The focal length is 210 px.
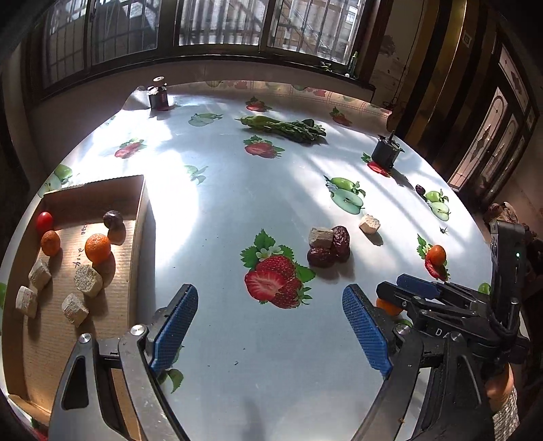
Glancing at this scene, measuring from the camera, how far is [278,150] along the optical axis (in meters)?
0.376

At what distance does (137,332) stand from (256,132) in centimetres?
43.5

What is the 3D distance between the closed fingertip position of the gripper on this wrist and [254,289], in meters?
0.074

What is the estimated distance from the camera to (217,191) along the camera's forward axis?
27.7 centimetres

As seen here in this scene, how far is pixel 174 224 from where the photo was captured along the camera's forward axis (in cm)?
23.1

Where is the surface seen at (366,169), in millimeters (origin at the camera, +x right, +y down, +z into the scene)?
(204, -126, 399)

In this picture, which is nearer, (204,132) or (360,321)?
(360,321)

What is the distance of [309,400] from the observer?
0.440 ft

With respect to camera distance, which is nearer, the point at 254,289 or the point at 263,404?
the point at 263,404

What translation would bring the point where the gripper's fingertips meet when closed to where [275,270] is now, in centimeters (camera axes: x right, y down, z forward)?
(0.6, 0.9, 8.5)

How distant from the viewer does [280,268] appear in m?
0.219

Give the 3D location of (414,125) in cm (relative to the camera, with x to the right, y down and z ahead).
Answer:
(97.2, -69.6, 103.5)

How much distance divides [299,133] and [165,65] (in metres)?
1.087

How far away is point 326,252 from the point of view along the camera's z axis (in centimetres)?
22.0

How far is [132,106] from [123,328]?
2.018 ft

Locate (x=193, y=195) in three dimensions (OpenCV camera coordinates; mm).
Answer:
(-104, -45, 266)

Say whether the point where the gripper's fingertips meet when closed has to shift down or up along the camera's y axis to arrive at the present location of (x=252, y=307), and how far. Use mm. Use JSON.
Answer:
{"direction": "down", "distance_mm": 39}

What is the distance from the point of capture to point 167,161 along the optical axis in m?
0.307

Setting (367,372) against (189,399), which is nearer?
(189,399)

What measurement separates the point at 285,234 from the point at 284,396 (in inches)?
6.98

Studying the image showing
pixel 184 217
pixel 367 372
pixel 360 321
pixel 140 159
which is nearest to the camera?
pixel 360 321

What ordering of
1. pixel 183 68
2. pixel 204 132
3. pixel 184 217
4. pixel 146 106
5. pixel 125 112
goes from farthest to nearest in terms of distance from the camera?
pixel 183 68 > pixel 146 106 > pixel 125 112 > pixel 204 132 > pixel 184 217

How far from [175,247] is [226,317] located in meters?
0.096

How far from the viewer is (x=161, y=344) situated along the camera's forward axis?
6.6 centimetres

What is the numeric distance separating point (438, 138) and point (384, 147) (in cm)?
115.8

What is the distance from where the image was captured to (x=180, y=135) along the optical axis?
37.1 centimetres

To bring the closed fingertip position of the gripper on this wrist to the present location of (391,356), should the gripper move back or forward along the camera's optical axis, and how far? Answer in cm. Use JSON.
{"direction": "back", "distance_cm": 7.6}
